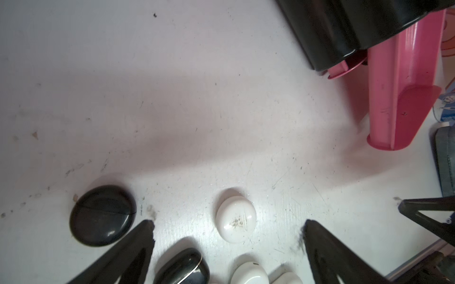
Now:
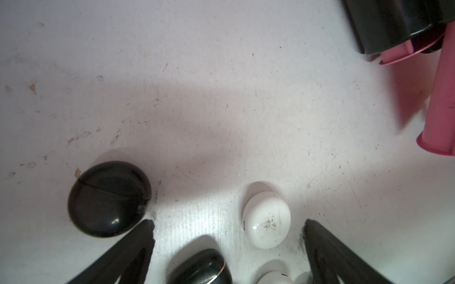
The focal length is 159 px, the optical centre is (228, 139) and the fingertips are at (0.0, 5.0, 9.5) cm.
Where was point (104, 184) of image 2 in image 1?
[97, 205]
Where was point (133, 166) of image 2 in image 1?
[120, 187]
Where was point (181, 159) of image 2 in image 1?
[161, 177]
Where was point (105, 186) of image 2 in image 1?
[98, 206]
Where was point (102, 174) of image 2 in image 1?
[95, 197]
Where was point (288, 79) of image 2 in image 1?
[248, 100]
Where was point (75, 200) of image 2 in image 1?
[75, 220]
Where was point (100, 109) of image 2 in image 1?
[90, 145]
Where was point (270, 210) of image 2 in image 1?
[237, 211]
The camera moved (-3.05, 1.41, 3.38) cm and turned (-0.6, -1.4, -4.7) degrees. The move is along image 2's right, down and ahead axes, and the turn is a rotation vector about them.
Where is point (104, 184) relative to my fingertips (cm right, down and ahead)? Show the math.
Match in image 1: (97, 205)
Lens distortion: small
With the camera's turn undone = (97, 205) rotated by (0.6, 1.4, 4.7) degrees = (99, 191)
Shift in y = 191 - 184 = 7 px, too small to triangulate
Estimated depth ≈ 10.8 cm
Right of the camera ≈ -8.4 cm
Down from the camera ≈ 2.8 cm
From the fingertips = (right, down, depth) - fingertips = (-8.4, 2.8, 10.8) - (0.0, 5.0, 9.5) = (-8.4, -2.2, 1.3) cm
Would closing now pinch that exact spot? no
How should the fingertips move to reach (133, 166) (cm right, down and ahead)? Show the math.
Match in image 1: (120, 187)
Lens distortion: small
With the camera's turn undone = (120, 187) rotated by (0.6, 1.4, 4.7) degrees = (122, 176)
Shift in x = 122 - 133 = -11 px
Pixels from centre = 122 - 228 = -106 px
Depth = (focal length · move right - pixels from centre · move ahead) / shift = (159 · (-3.05) - (-106) · 3.38) / (-11) = (-484.95 - (-358.28)) / (-11) = -126.67 / (-11) = 11.5 cm
Right of the camera ≈ -6.9 cm
Down from the camera ≈ 1.8 cm
From the fingertips = (right, down, depth) - fingertips = (-6.9, 1.8, 11.5) - (0.0, 5.0, 9.5) = (-6.9, -3.2, 2.0) cm
Would closing now pinch that exact spot? no
